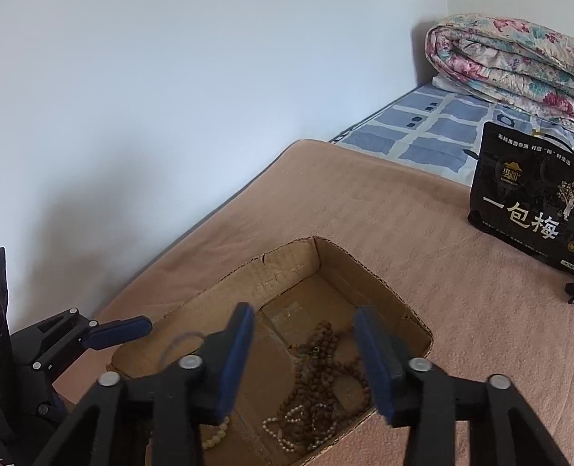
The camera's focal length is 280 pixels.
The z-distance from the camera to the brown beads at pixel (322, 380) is 22.4cm.
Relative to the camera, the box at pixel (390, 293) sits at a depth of 21.9cm.
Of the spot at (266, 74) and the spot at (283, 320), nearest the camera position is the spot at (283, 320).
